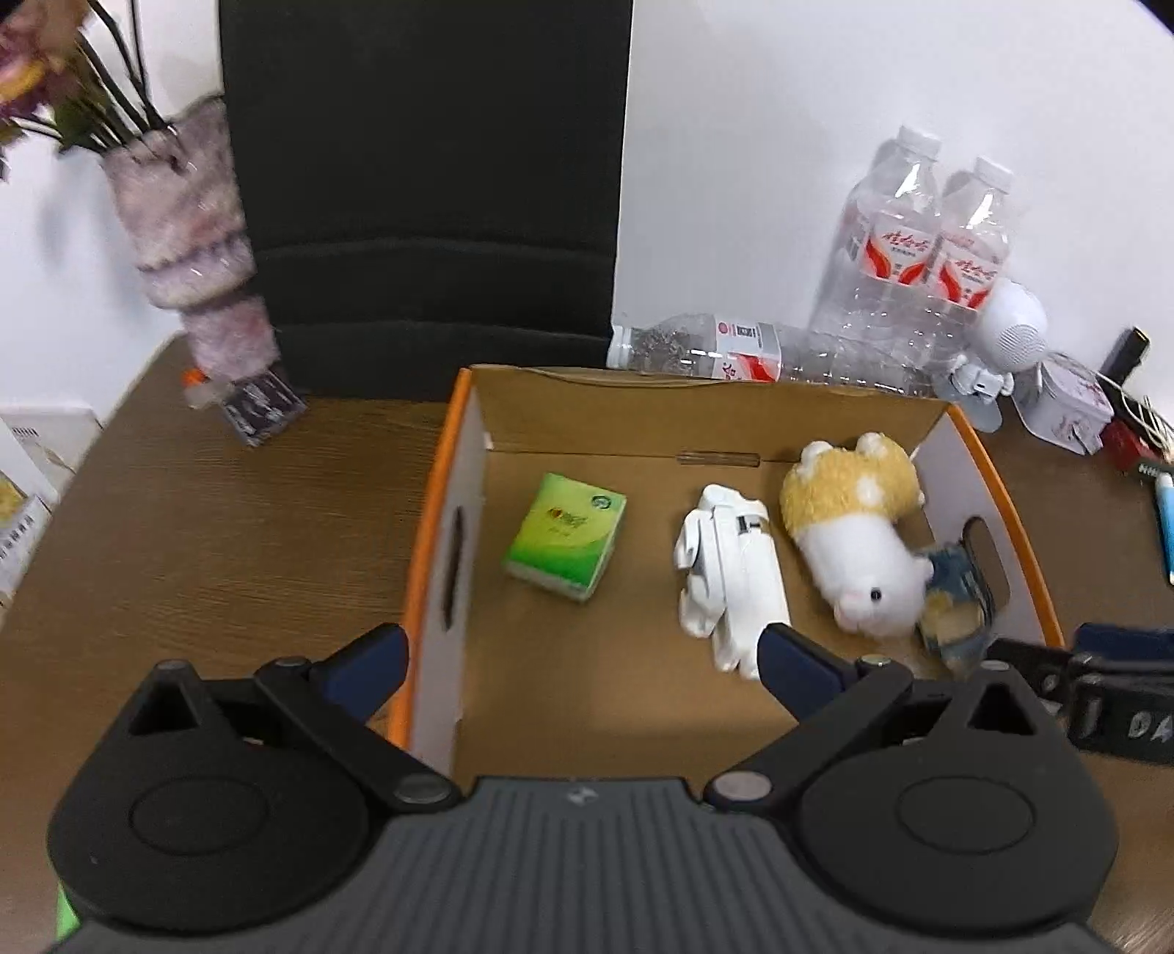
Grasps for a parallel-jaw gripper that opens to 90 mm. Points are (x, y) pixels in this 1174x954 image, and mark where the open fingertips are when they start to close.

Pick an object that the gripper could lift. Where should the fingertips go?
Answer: [[508, 536], [628, 554]]

